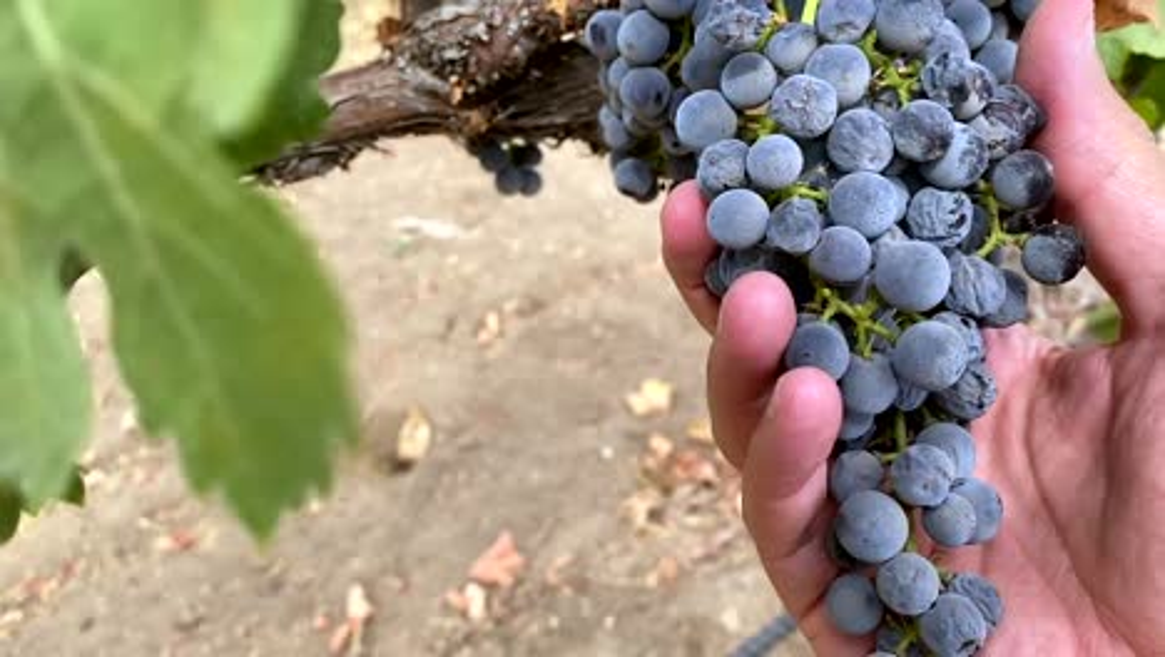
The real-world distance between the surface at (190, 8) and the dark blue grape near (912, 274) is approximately 8 inches.
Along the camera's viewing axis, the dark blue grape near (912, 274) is 16 inches out.
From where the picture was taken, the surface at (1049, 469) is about 20 inches away.
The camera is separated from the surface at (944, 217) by 16 inches.
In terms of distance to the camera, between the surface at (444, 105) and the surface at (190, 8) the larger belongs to the surface at (444, 105).
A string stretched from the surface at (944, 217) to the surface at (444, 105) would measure 8 inches.
